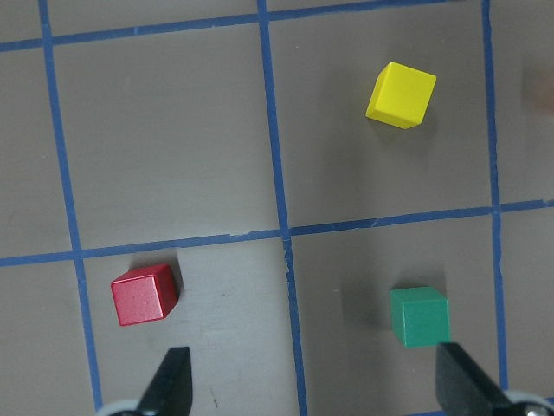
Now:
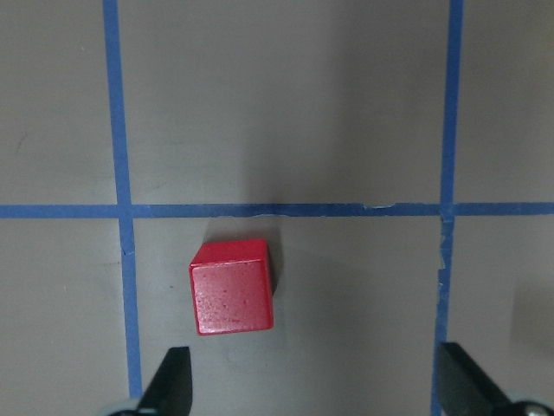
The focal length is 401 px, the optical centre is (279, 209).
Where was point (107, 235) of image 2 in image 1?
[68, 270]
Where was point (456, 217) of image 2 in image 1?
[292, 237]
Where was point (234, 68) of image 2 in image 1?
[136, 158]
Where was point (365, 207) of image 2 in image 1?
[230, 236]
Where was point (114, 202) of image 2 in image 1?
[70, 249]
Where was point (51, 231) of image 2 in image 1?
[32, 272]
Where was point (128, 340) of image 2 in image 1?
[86, 339]
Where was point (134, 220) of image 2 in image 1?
[84, 259]
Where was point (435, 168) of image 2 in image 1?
[272, 206]
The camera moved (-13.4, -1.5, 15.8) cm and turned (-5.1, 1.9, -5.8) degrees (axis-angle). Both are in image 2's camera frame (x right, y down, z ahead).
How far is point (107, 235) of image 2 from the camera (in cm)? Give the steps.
In image 1: (68, 270)
Lens distortion: small
Corrected for the turn = (68, 270) rotated by (5.1, -1.9, 5.8) degrees = (49, 212)
Shift in x = 49 − 107 = -58 px
Pixels from centre = 49 − 279 = -230 px
Depth = (focal length × move right − pixels from centre × move ahead) ÷ shift = (401 × (-13.4) − (-230) × 15.8) ÷ (-58) = (-5373.4 − (-3634)) ÷ (-58) = -1739.4 ÷ (-58) = 30.0 cm
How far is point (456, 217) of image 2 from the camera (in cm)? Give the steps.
In image 1: (292, 237)
Lens distortion: small
Corrected for the turn = (292, 237) rotated by (5.1, -1.9, 5.8) degrees = (278, 202)
Shift in x = 278 − 456 = -178 px
Pixels from centre = 278 − 279 = -1 px
Depth = (focal length × move right − pixels from centre × move ahead) ÷ shift = (401 × (-13.4) − (-1) × 15.8) ÷ (-178) = (-5373.4 − (-15.8)) ÷ (-178) = -5357.6 ÷ (-178) = 30.1 cm
